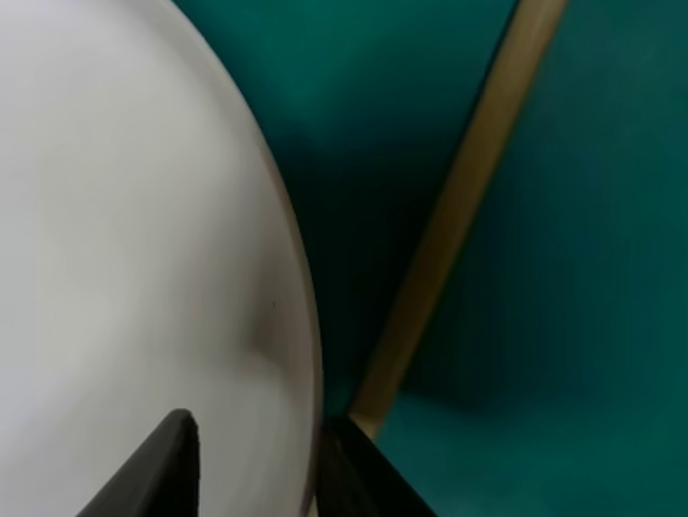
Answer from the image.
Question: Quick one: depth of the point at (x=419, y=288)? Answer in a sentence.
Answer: Along the camera's viewing axis, the point at (x=419, y=288) is 4.5 inches out.

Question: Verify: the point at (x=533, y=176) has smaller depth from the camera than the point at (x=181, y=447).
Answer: No.

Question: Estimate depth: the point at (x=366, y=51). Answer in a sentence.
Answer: The point at (x=366, y=51) is at a depth of 4.3 inches.

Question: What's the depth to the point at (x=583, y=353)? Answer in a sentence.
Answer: The camera's distance to the point at (x=583, y=353) comes out to 4.4 inches.

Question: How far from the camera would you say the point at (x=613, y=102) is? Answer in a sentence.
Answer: The depth of the point at (x=613, y=102) is 4.1 inches.

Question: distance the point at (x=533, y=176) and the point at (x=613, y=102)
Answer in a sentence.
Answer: A string stretched from the point at (x=533, y=176) to the point at (x=613, y=102) would measure 0.7 inches.

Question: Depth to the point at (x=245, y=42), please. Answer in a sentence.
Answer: Along the camera's viewing axis, the point at (x=245, y=42) is 4.4 inches out.

